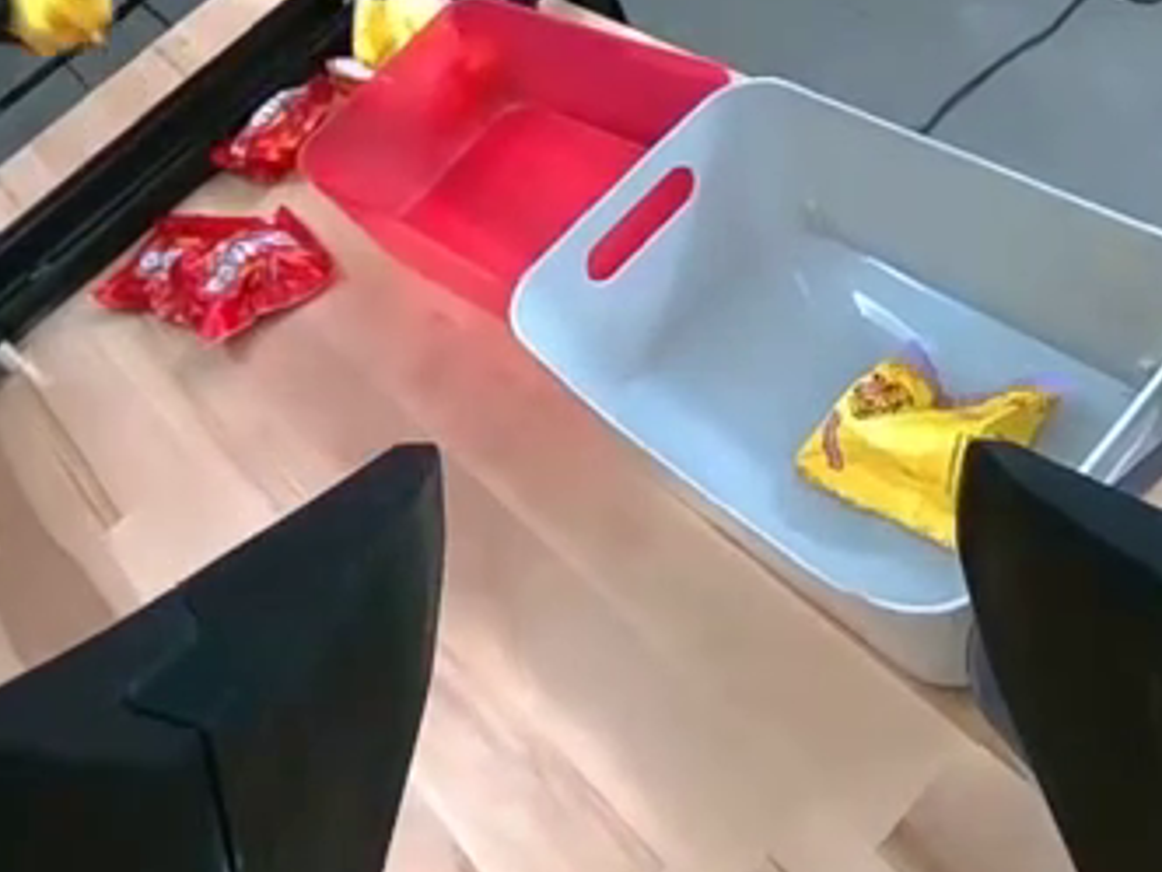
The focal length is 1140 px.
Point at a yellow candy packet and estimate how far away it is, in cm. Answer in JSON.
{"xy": [880, 453], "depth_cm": 37.4}
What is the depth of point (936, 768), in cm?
33.5
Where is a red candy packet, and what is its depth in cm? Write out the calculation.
Location: (257, 152)
Edge pixels: (238, 172), (335, 81)
Apparent span = √((335 - 238)² + (172 - 81)²) = 133 px
Physical span ≈ 7.6 cm
Depth = focal length · physical span / apparent span = 1140 · 7.6 / 133 = 65.1 cm
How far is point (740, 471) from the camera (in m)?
0.420
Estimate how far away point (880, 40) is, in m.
1.776
